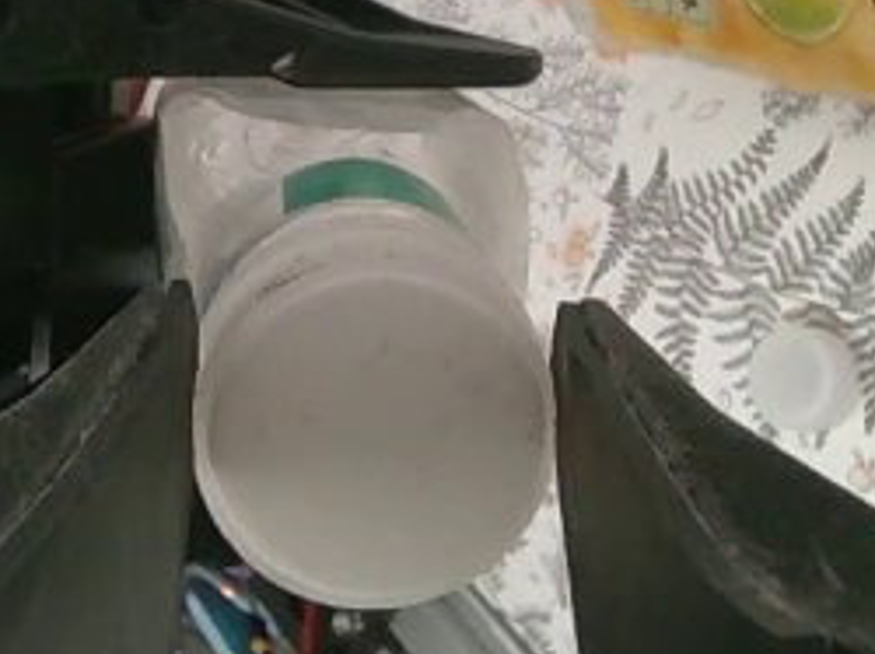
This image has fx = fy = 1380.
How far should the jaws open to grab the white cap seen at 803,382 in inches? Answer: about 1.4 inches
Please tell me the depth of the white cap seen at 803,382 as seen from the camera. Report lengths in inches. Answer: about 16.8 inches
